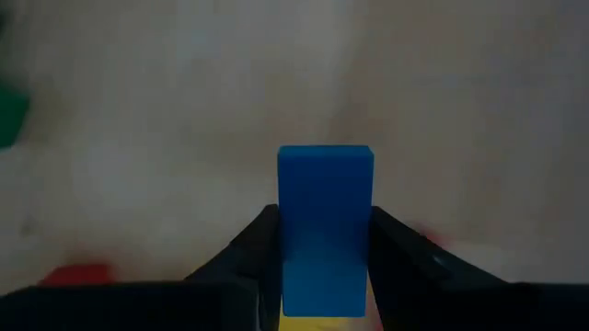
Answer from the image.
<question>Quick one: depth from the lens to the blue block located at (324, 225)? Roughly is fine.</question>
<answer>Approx. 4 inches</answer>
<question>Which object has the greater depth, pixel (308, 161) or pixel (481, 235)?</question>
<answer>Pixel (481, 235)</answer>
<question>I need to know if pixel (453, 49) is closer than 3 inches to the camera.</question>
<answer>No</answer>
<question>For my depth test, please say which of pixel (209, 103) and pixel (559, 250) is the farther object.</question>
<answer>Pixel (559, 250)</answer>
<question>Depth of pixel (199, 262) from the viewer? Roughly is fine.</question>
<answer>Approx. 7 inches</answer>
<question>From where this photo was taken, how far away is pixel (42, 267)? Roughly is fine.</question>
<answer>Approx. 6 inches</answer>
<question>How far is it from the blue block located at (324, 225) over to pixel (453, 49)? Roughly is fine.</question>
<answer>Approx. 5 inches</answer>
